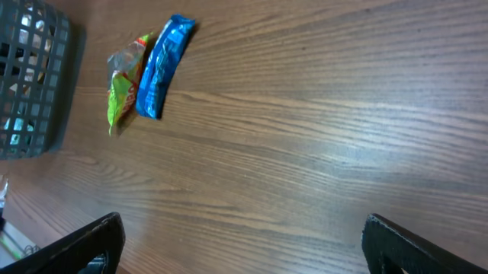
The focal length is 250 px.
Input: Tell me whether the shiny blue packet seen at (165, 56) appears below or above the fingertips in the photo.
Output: above
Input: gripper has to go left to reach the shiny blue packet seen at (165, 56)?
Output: yes
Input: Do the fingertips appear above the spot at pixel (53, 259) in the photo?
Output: yes
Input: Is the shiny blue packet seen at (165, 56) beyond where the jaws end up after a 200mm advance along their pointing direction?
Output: yes
